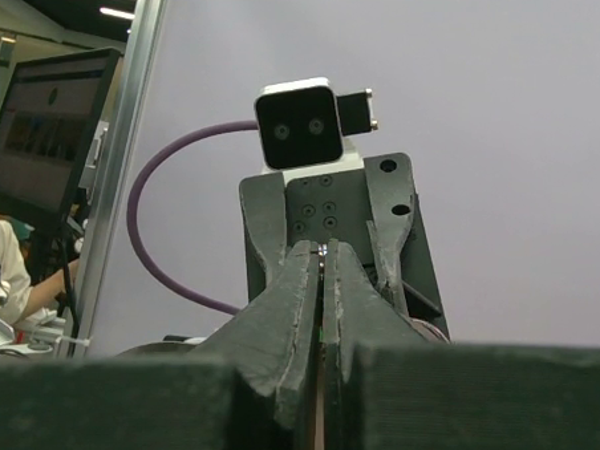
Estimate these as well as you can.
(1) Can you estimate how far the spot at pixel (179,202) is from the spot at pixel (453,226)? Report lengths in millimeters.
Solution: 362mm or so.
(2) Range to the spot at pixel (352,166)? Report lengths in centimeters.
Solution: Looks like 29.8cm.
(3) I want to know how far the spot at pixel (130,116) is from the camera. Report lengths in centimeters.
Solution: The depth is 73.7cm.
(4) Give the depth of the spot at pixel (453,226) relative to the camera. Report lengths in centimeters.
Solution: Looks like 75.0cm.
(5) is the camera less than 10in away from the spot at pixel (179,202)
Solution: no
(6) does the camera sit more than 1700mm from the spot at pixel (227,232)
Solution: no
